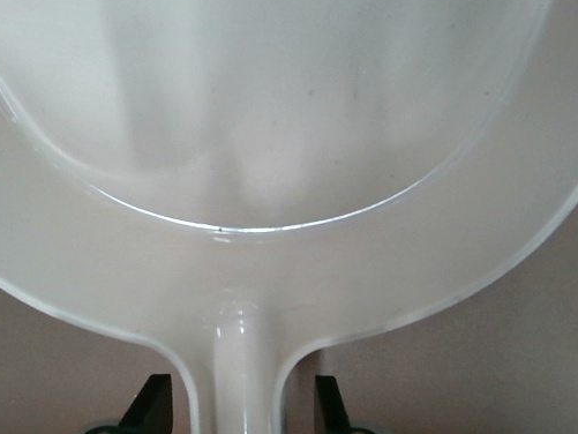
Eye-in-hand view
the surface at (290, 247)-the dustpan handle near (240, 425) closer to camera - the dustpan handle near (240, 425)
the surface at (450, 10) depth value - 0.151 metres
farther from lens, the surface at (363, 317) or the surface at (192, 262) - the surface at (192, 262)
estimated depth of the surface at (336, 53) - 0.159 metres
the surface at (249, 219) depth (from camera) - 0.177 metres
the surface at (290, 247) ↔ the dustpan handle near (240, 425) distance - 0.066 metres
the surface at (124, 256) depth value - 0.153 metres
